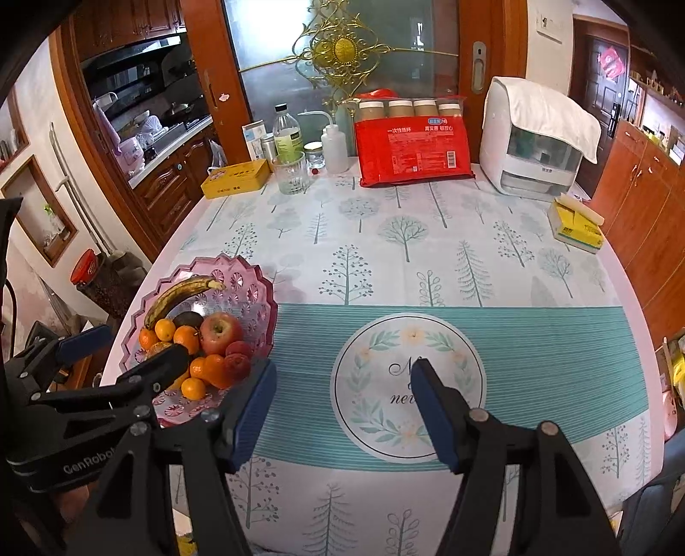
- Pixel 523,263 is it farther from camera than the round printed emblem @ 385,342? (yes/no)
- yes
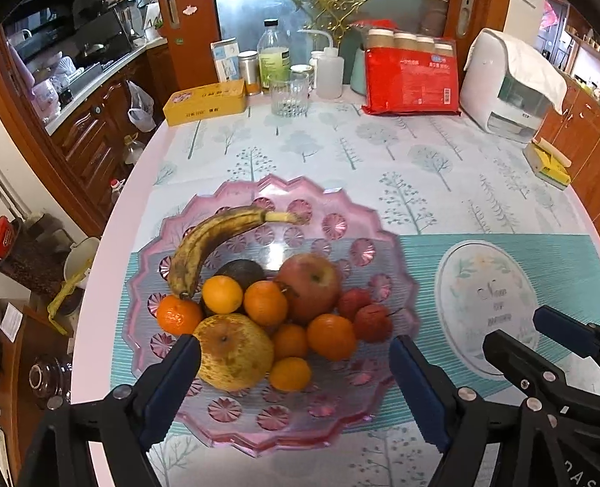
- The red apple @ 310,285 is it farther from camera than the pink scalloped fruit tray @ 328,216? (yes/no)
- no
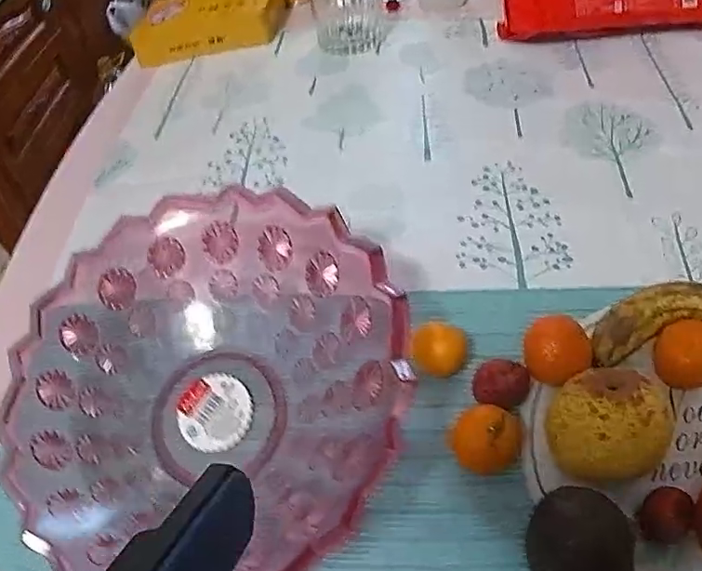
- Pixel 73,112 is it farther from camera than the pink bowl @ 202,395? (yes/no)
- yes
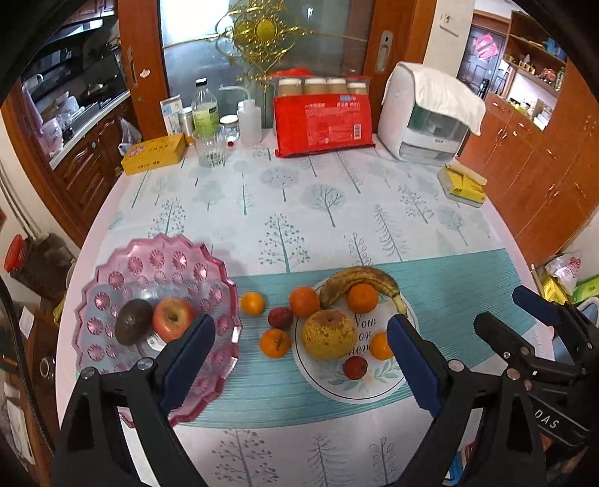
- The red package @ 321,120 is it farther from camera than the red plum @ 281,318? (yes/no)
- yes
